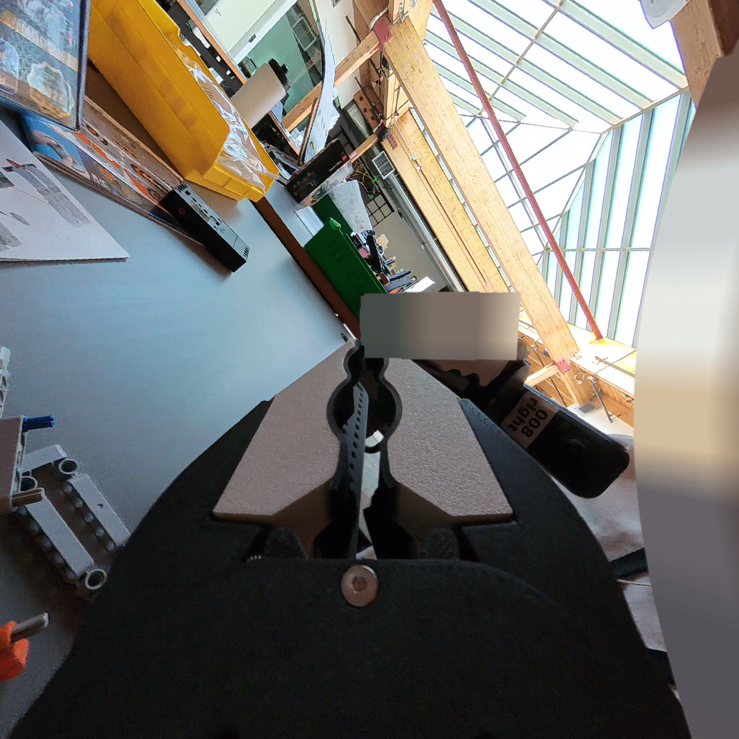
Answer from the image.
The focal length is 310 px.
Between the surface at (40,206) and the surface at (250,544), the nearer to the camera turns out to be the surface at (250,544).
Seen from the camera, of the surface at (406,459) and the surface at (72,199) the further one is the surface at (72,199).
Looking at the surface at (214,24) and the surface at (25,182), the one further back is the surface at (214,24).
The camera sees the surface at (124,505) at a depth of 159 millimetres.
